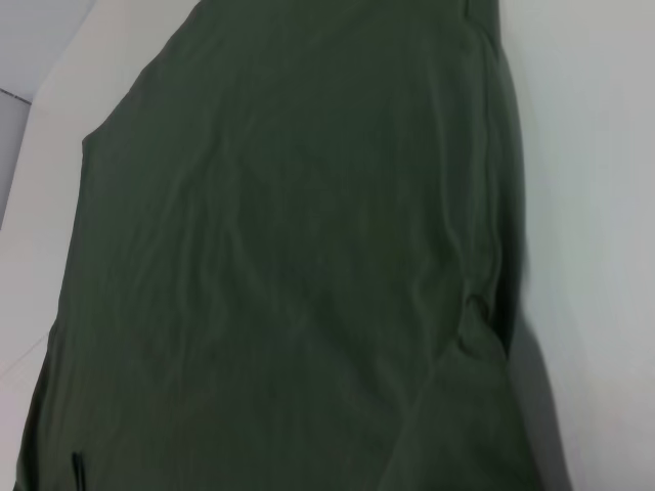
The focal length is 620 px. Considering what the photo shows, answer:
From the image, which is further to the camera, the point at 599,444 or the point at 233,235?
the point at 233,235

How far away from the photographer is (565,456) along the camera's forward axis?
192 millimetres

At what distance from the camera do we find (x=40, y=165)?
2.988 feet

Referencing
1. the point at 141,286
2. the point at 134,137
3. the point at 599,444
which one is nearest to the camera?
the point at 599,444

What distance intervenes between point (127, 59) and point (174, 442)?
0.527 meters

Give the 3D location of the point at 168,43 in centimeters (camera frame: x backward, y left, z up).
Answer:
(-62.5, 16.5, 20.4)

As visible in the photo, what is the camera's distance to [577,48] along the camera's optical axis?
24.0 centimetres

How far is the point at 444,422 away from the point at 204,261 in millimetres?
235

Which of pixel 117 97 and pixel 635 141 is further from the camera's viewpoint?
pixel 117 97

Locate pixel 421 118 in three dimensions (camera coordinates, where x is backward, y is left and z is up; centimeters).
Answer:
(-29.4, -4.1, 6.1)

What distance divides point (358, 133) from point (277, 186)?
7.0 cm

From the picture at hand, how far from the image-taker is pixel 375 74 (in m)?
0.336

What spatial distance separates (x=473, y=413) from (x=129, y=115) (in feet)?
1.763

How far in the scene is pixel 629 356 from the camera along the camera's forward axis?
188 millimetres

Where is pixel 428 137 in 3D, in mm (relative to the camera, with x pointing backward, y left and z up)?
(-286, -43, 50)

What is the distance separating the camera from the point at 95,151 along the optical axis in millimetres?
693

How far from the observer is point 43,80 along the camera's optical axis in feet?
3.577

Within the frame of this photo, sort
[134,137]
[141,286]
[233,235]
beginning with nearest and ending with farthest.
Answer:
[233,235], [141,286], [134,137]

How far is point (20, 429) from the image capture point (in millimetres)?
605

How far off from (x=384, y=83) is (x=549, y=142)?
0.382ft

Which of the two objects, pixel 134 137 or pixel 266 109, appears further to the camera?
pixel 134 137

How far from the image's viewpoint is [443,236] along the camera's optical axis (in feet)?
0.839

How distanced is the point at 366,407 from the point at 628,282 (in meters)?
0.114
